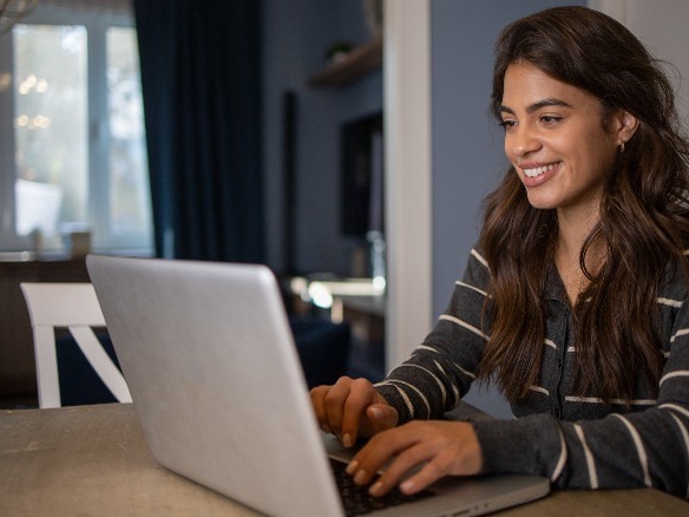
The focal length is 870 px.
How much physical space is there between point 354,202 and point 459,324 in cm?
386

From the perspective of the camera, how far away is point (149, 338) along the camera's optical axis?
2.67 feet

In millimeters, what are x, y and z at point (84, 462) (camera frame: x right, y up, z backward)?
(-285, -223, -966)

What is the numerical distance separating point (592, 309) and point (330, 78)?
14.4 feet

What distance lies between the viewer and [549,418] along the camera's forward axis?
35.0 inches

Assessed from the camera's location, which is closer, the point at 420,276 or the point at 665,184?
the point at 665,184

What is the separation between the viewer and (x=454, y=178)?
2.66 meters

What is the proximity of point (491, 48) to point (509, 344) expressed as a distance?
1555 millimetres

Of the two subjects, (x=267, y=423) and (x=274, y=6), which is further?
(x=274, y=6)

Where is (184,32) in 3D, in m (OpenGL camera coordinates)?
(-0.95, 1.35, -5.24)

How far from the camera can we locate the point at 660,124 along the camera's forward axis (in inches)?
50.3

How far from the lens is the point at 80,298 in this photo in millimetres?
1688

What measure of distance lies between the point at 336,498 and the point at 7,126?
5.02m

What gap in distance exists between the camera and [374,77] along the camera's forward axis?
16.6ft

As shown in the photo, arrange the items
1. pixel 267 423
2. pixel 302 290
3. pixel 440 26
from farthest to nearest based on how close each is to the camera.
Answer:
pixel 302 290
pixel 440 26
pixel 267 423

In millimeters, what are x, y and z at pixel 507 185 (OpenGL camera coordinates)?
(265, 118, -1411)

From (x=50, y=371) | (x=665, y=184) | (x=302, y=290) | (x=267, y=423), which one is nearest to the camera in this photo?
(x=267, y=423)

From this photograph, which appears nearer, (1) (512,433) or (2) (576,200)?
(1) (512,433)

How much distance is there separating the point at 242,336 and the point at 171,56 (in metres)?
4.82

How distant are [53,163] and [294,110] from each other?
1507 mm

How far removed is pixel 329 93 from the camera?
5.78 metres

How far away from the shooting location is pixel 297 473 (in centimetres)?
67

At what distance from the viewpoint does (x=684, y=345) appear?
1000 mm
